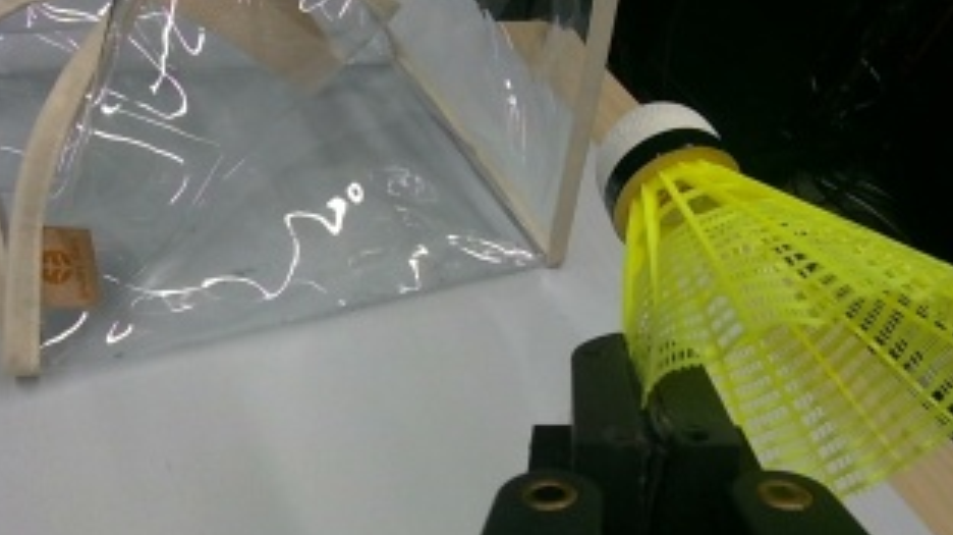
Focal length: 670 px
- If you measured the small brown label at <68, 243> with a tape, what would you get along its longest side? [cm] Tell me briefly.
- Probably 3.0 centimetres.
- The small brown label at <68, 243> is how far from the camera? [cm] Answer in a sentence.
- I'd estimate 25.6 centimetres.
